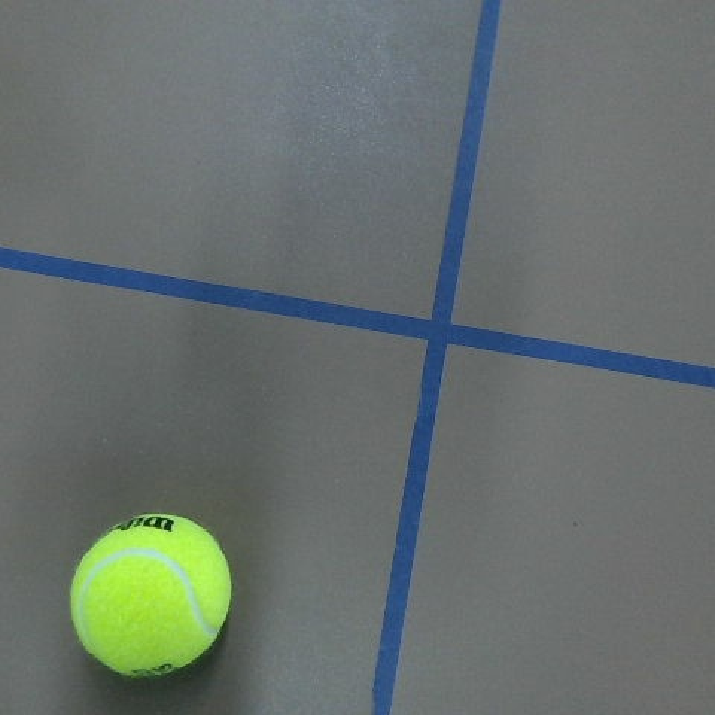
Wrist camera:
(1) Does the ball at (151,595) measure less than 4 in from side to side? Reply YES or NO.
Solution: YES
